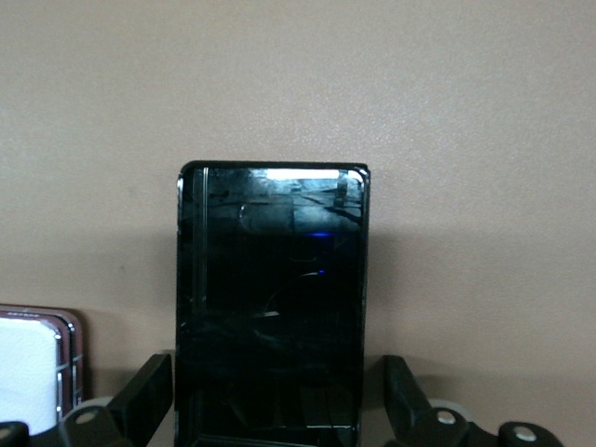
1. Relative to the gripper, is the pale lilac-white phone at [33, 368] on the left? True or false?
true
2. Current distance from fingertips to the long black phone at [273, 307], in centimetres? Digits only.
5.1
